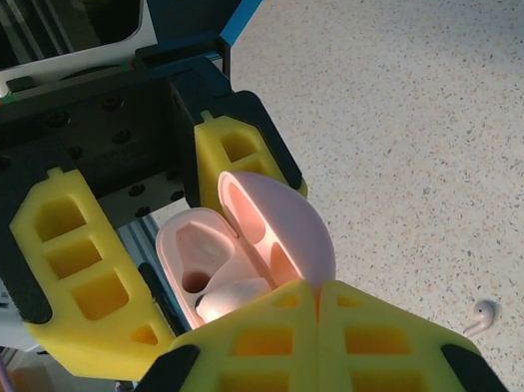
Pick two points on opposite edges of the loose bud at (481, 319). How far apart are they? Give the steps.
Physical size ≈ 3.1 cm
Edges: (474, 335), (490, 300)
Apparent size = √((490 - 474)² + (335 - 300)²) = 38 px
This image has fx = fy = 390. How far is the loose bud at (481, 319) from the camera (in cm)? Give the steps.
Distance = focal length · physical size / apparent size = 390 · 3.1 / 38 = 31.8 cm
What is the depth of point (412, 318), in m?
0.071
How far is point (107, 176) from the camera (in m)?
0.139
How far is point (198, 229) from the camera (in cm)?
11.1
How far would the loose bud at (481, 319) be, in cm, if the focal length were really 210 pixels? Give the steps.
Distance = focal length · physical size / apparent size = 210 · 3.1 / 38 = 17.1 cm
